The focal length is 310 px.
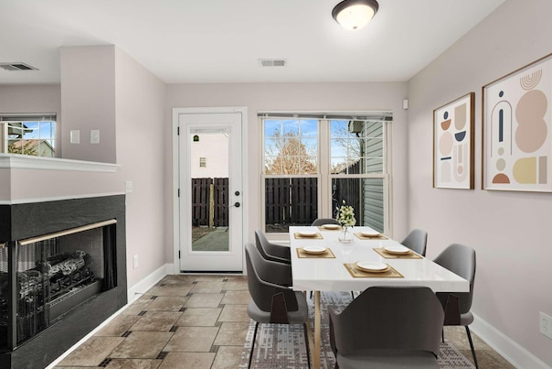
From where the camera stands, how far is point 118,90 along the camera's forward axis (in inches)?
126

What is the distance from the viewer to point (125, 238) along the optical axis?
10.9 ft

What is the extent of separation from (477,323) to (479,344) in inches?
9.8

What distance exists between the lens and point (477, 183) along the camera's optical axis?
273cm

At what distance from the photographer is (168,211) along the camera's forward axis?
445 cm

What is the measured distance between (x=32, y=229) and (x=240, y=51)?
2440mm

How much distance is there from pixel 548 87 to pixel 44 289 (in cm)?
373

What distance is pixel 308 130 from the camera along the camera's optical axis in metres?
4.48

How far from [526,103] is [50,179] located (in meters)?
3.44

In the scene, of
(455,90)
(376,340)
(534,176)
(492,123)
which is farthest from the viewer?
(455,90)

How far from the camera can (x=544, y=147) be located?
6.54 ft

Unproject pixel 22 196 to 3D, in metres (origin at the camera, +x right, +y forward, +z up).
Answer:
(-1.67, 2.09, -0.08)

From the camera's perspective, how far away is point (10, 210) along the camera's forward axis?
78.7 inches

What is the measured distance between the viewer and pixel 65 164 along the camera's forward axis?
2.46 metres

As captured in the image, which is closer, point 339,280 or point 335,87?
point 339,280

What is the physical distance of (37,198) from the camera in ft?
7.28

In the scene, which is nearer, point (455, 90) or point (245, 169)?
point (455, 90)

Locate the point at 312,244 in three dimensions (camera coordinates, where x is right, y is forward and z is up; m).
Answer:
(0.31, 2.69, -0.51)

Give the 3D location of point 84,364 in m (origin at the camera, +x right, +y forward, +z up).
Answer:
(-1.40, 2.30, -1.31)

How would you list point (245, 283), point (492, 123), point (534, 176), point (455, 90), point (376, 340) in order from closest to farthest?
1. point (376, 340)
2. point (534, 176)
3. point (492, 123)
4. point (455, 90)
5. point (245, 283)

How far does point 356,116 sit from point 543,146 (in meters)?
2.54

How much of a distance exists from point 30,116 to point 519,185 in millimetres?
5751

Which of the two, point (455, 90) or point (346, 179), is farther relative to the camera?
point (346, 179)
